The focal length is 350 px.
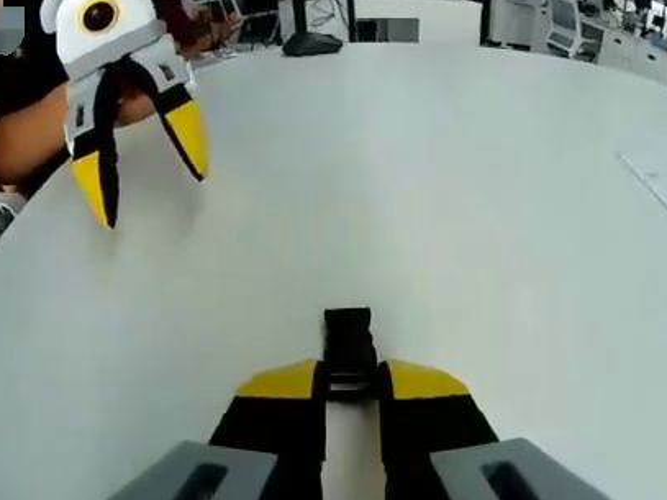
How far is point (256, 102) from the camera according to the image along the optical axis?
14.02 inches

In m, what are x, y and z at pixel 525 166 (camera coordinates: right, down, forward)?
(0.147, -0.062, 0.232)

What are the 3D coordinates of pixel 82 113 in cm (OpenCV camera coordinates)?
(-17.0, -8.5, 17.4)

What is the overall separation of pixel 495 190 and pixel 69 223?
1.070 ft

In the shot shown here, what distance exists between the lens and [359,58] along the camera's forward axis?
18.58 inches

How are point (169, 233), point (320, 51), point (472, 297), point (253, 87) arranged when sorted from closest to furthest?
point (472, 297), point (169, 233), point (253, 87), point (320, 51)

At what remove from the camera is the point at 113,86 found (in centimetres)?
19.6

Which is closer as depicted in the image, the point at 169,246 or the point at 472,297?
the point at 472,297

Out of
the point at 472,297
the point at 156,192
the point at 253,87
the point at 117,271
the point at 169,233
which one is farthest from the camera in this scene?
the point at 253,87

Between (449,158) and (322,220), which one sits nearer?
(322,220)

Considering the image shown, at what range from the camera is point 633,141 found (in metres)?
0.261

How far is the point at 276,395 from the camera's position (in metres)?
0.092

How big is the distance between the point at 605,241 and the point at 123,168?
1.282 feet

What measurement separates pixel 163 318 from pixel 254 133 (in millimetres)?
196

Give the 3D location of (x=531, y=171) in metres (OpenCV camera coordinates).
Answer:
(0.149, -0.057, 0.226)

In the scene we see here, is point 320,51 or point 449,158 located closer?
point 449,158

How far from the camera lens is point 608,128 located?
28.2cm

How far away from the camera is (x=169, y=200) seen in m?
0.231

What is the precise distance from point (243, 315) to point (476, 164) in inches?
7.52

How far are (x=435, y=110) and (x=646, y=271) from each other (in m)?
0.243

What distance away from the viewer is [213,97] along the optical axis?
38.8 centimetres

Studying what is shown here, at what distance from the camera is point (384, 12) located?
62.77 inches

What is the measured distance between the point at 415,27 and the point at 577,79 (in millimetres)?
1570
